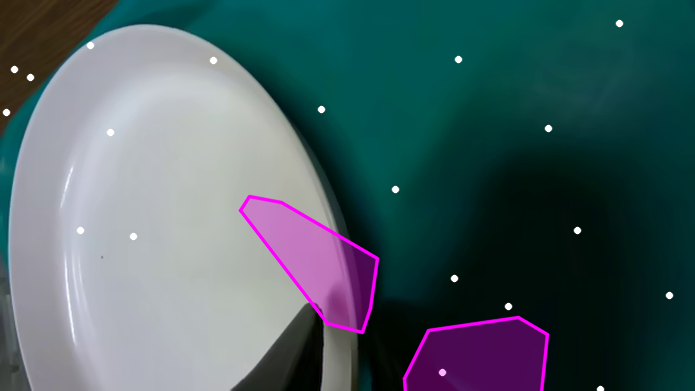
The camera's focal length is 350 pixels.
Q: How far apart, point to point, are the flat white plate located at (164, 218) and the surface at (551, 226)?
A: About 135 millimeters, straight-line.
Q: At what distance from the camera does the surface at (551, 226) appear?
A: Maybe 82 millimeters.
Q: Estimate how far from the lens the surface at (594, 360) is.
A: Maybe 79 millimeters.
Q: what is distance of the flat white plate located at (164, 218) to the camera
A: 141 millimeters from the camera.
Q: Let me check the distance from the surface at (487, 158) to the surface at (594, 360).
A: Around 52 millimeters.
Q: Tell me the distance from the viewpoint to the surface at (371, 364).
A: Around 101 millimeters.
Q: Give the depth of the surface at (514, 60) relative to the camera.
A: Its depth is about 84 millimeters.
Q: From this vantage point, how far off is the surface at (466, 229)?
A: Close to 89 millimeters.
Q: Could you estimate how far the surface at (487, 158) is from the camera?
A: 87 millimeters or so.
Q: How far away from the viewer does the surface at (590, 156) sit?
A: That's 78 millimeters.
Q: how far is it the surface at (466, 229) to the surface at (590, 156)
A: About 32 millimeters apart.
